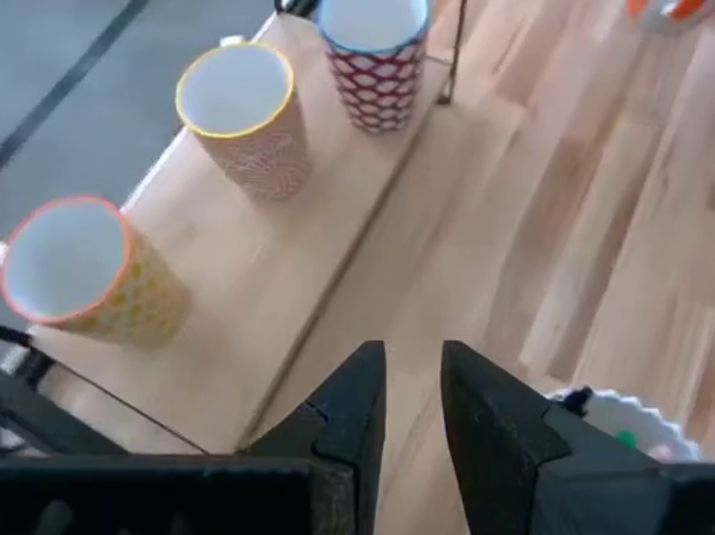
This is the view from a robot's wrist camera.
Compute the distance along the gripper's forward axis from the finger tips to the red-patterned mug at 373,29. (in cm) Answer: 32.6
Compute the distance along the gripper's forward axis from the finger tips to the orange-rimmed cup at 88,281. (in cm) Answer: 20.7
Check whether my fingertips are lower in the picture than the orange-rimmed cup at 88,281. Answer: yes
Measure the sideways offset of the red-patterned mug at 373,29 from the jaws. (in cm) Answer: 1.2 to the left
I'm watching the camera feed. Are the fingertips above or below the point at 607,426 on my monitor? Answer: above
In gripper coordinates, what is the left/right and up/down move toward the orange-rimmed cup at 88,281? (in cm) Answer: 20.0 to the left and 5.8 down
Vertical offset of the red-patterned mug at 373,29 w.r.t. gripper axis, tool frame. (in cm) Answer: 10.6 up
